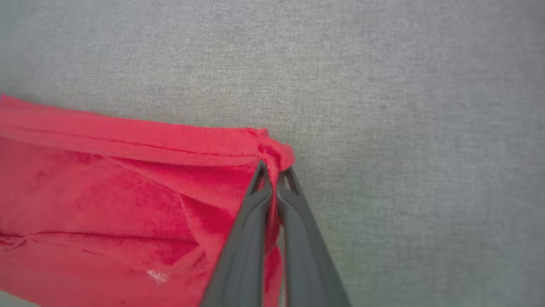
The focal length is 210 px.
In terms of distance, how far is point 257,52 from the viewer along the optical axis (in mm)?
164

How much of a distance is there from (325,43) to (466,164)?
12.6 centimetres

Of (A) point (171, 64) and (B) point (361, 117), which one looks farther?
(A) point (171, 64)

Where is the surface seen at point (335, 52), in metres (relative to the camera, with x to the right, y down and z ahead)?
(0.047, -0.073, 0.154)

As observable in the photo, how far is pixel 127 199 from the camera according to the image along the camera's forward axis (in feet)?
0.541

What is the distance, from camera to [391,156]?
0.136m

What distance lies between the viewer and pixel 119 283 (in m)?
0.150

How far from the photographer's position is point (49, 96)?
0.198 metres

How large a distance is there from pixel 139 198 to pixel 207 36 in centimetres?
14.4

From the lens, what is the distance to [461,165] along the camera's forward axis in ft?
0.423

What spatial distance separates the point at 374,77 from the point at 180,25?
170mm

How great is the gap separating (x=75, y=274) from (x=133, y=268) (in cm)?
5.5

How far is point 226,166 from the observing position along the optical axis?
13.2 centimetres

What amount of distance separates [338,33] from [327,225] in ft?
0.463

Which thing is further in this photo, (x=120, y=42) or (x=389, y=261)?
(x=120, y=42)

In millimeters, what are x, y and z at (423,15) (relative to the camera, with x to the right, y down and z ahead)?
(114, -101, 150)

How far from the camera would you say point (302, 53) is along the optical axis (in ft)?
0.518

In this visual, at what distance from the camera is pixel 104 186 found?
0.562 feet

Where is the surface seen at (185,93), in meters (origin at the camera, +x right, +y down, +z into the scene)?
(-0.069, -0.047, 0.168)

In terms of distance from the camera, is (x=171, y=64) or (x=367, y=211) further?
(x=171, y=64)

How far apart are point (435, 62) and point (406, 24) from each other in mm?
37
